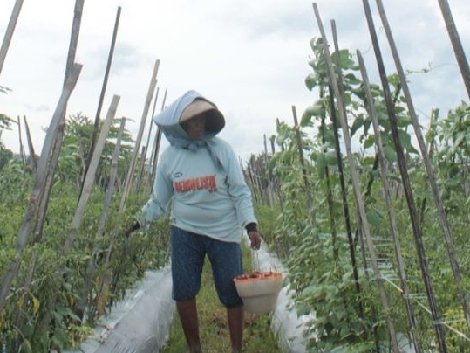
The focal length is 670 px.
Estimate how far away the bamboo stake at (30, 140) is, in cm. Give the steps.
Edges: (25, 115), (35, 169)
Actual size ≈ 31.9 cm
Size in pixels = sqrt((35 - 25)^2 + (169 - 115)^2) = 55 px
Distance from the camera = focal length * actual size / size in pixels = 670 * 31.9 / 55 = 388.6 cm
